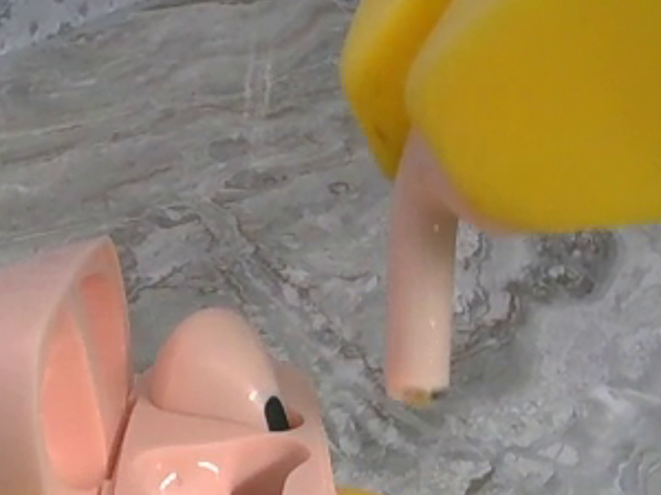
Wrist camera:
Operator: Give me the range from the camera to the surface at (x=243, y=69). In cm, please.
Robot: About 63.7 cm.
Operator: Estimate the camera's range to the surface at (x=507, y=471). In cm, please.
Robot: About 38.5 cm.
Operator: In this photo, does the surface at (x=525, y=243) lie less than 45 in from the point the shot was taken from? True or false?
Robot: True.
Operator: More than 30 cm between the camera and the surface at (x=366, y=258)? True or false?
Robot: True.
